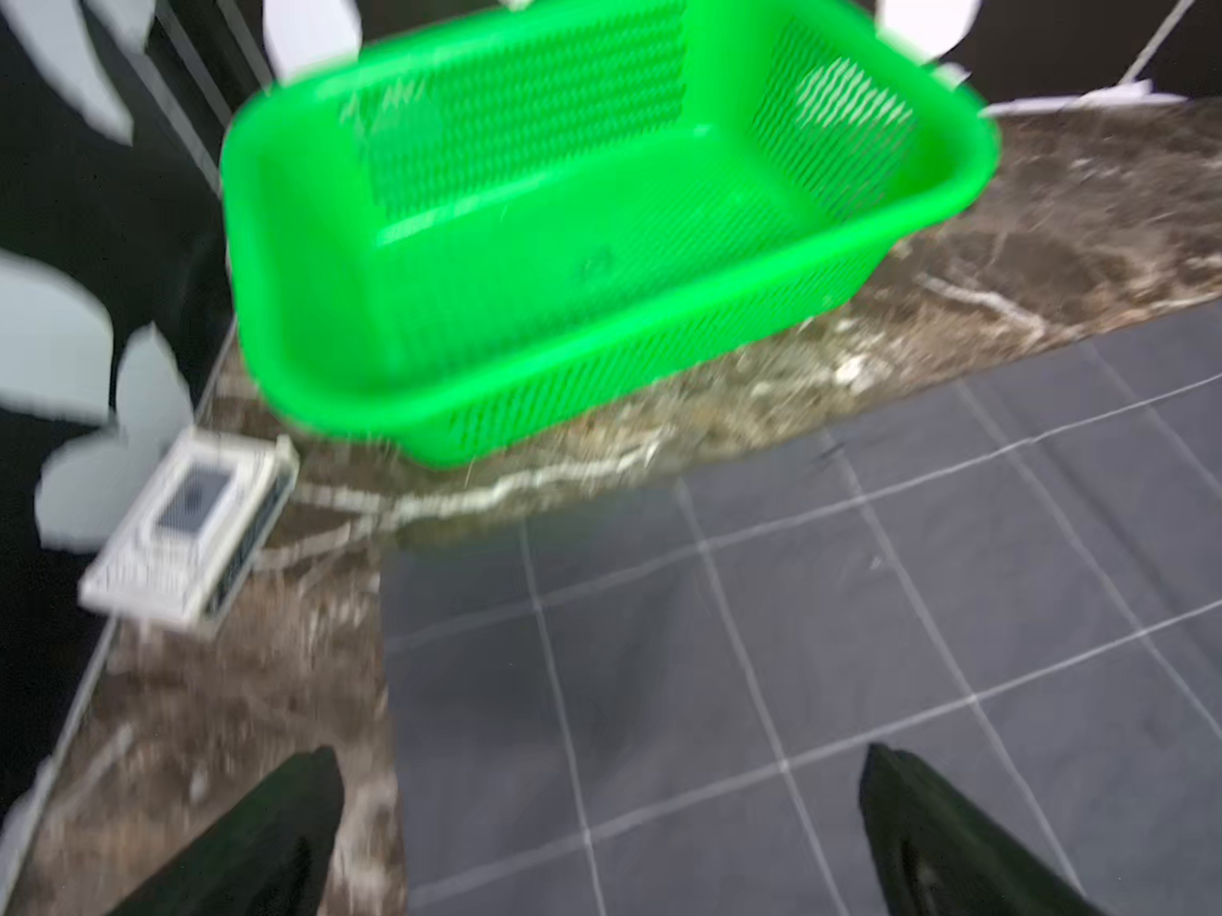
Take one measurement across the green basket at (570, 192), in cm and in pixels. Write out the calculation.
True span ≈ 37.5 cm
Opposite edges: (241, 328), (899, 53)
Span in pixels = √((899 − 241)² + (328 − 53)²) = 713 px
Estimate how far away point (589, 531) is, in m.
0.284
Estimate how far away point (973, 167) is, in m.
0.266
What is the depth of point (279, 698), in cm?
25.1
